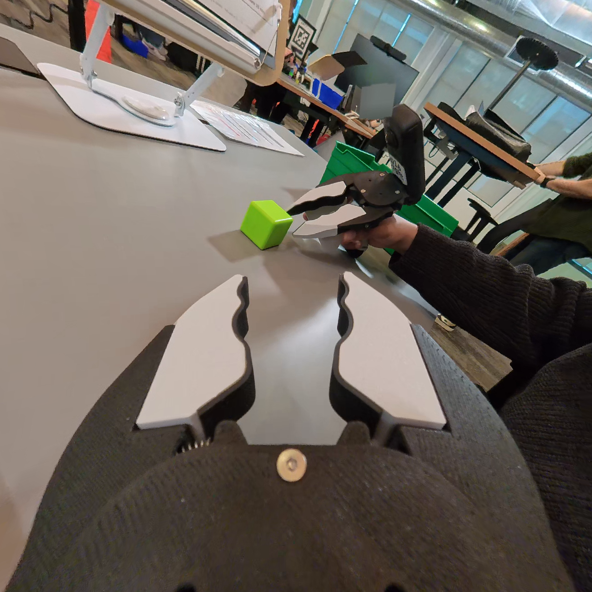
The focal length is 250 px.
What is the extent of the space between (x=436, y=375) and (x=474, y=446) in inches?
0.77

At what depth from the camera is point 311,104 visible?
259.2 centimetres

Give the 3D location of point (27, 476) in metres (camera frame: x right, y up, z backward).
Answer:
(-0.115, -0.078, -0.107)

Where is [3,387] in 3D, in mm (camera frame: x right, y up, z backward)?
(-143, -45, -121)

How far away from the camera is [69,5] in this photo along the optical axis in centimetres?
125.6

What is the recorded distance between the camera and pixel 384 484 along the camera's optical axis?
4.7 centimetres

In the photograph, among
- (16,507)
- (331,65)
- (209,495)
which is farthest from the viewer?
(331,65)

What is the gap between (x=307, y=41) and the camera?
2853 mm

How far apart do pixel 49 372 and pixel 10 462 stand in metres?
0.041

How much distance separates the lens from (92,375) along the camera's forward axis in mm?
141

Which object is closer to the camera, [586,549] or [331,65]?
[586,549]

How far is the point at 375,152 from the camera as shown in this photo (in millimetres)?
3522

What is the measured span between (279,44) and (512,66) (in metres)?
6.775

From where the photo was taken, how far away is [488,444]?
0.057m

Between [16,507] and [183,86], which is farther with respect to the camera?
[183,86]

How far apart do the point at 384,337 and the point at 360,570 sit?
0.196 feet

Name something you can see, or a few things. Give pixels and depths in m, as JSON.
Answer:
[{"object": "grey table", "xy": [128, 198], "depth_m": 0.254}, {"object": "green bin", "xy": [347, 162], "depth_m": 0.504}]

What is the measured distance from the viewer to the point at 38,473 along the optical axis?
10.9 centimetres
